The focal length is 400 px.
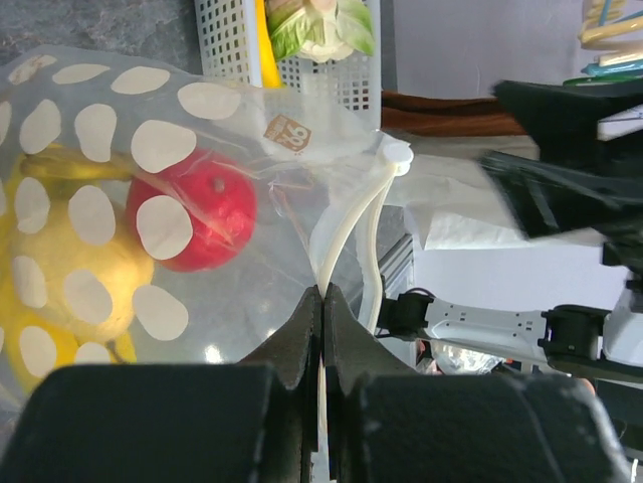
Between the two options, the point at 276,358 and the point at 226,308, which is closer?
the point at 276,358

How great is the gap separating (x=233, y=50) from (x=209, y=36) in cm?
4.9

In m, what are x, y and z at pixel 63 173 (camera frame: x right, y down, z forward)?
(-0.131, -0.035, 0.194)

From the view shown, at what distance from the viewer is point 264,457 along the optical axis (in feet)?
0.114

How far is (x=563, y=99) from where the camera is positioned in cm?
31.1

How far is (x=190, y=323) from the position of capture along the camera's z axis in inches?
6.79

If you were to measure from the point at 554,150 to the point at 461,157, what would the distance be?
0.292 meters

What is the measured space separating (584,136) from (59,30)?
16.69 inches

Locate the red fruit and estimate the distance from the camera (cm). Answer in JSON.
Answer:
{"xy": [202, 211], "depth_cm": 18.4}

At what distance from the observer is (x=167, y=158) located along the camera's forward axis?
18.8 cm

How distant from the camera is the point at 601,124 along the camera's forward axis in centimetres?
31.9

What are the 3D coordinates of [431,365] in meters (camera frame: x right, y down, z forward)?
(0.313, 0.368, 1.180)

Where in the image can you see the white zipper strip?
[347, 226]

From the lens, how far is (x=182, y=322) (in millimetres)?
173

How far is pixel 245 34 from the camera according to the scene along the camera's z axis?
0.324 m

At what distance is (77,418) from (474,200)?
0.565m

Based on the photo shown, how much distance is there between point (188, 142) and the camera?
19.2 cm

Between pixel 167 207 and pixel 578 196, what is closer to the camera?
pixel 167 207

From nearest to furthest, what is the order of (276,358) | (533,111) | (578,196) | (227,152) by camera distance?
1. (276,358)
2. (227,152)
3. (578,196)
4. (533,111)
